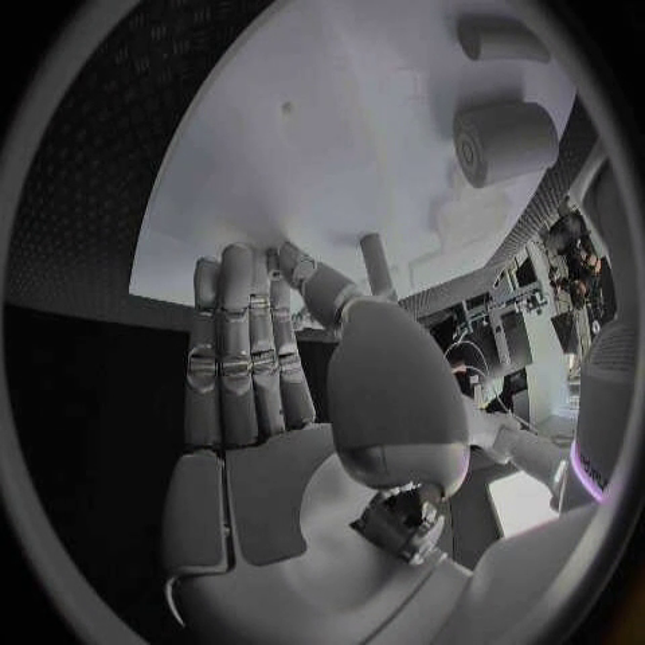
- The peg at pixel (378,260) or pixel (344,171): which one is farther away from the camera?
- The peg at pixel (378,260).
- I need to know: is pixel (442,290) over 17cm from the camera?
- Yes.
- How much distance separates the camera from pixel (238,178)?
- 7.0cm.
